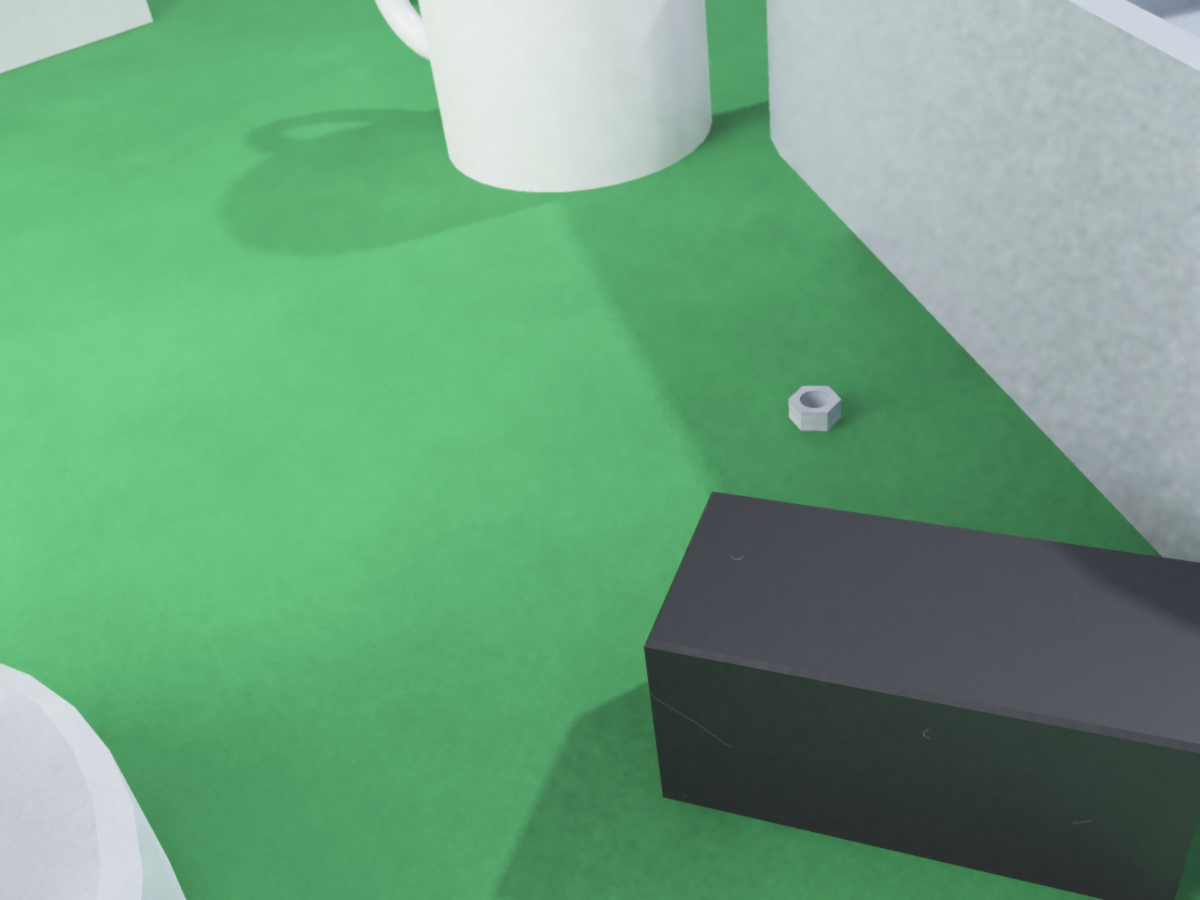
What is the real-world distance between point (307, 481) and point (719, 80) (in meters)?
0.22

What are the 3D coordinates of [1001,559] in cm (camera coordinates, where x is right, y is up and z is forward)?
(5.8, -1.6, 18.5)

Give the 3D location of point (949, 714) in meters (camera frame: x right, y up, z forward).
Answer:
(0.046, -0.035, 0.167)

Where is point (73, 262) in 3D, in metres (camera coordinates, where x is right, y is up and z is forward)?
(-0.154, 0.055, 0.373)

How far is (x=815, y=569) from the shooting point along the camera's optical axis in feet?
0.61

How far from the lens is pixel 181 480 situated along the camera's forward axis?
11.14 inches

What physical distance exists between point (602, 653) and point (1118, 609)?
0.09m

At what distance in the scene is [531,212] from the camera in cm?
36.6

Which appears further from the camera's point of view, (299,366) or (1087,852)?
(299,366)

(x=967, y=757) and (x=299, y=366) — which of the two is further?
(x=299, y=366)

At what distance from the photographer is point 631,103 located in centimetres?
36.1

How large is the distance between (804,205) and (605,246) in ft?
0.19

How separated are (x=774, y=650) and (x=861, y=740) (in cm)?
1.7

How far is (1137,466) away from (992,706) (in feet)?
0.29

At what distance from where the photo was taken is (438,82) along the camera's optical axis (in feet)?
1.25

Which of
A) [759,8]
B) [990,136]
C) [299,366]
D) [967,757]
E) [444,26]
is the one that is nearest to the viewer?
[967,757]

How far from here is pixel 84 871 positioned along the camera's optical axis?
0.16 metres

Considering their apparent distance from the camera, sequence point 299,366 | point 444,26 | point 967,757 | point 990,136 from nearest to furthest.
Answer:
1. point 967,757
2. point 990,136
3. point 299,366
4. point 444,26

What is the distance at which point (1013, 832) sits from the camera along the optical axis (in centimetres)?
17.8

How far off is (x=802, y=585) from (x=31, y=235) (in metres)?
0.30

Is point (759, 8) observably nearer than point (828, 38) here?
No

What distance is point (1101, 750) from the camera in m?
0.16

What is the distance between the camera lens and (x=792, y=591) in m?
0.18
